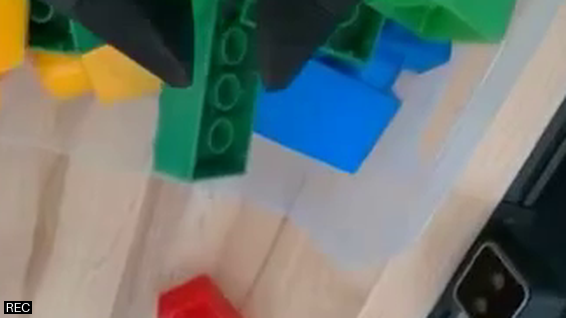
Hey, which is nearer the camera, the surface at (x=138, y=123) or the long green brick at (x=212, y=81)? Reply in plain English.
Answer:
The long green brick at (x=212, y=81) sits closer.
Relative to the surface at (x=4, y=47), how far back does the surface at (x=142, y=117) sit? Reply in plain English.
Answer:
Depth difference is 8.5 cm.
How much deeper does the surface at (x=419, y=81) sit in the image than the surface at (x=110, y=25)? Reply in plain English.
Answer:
Estimated 15.9 cm.
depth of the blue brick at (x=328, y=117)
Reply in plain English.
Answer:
About 22.8 cm from the camera.
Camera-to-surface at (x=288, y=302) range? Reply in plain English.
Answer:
32.5 cm from the camera.
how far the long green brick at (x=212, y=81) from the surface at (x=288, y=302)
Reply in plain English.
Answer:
About 17.9 cm, straight-line.
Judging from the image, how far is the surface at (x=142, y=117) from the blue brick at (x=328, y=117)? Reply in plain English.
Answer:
They're about 8.7 cm apart.
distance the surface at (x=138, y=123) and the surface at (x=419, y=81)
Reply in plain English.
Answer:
roughly 12.6 cm
